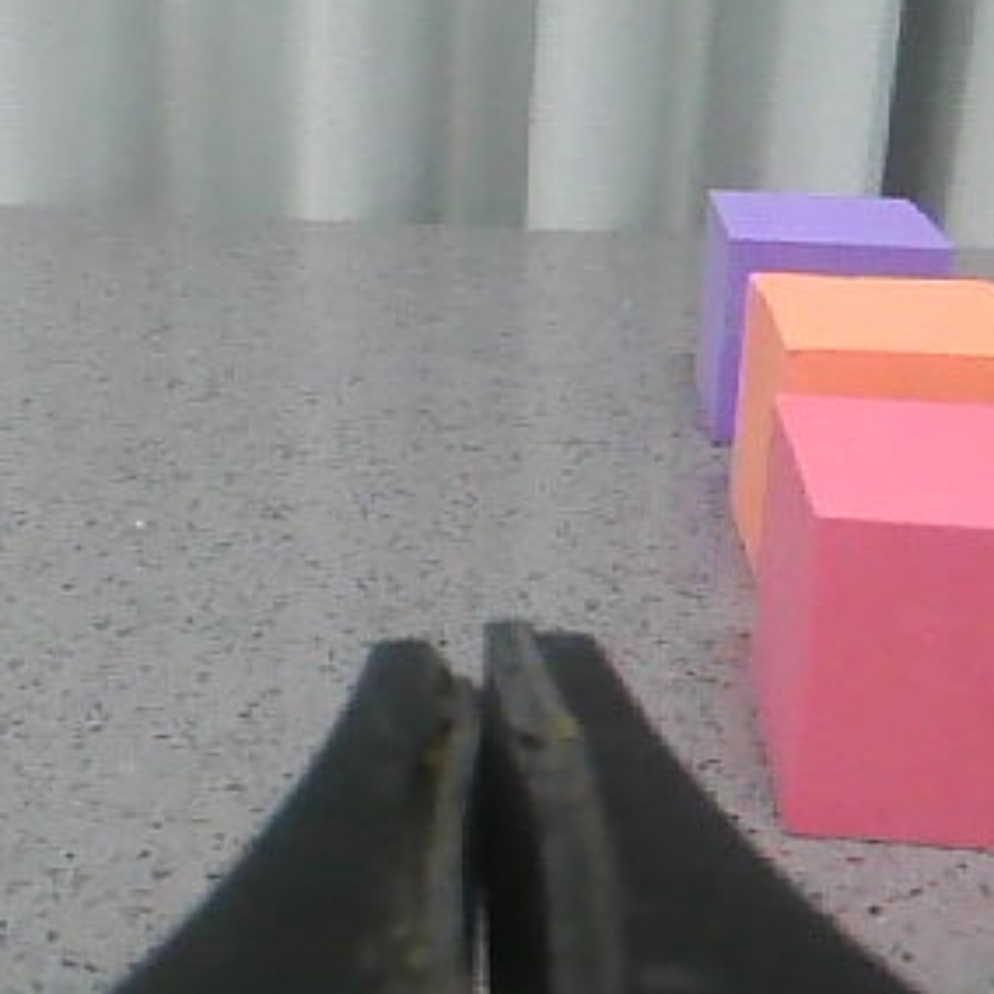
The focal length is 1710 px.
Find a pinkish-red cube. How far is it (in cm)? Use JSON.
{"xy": [974, 575], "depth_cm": 28.1}
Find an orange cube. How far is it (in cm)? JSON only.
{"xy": [834, 334], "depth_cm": 37.5}
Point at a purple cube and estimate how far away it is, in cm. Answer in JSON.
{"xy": [757, 229], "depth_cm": 47.1}
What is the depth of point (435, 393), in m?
0.51
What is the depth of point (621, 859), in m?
0.09
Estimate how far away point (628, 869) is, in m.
0.08
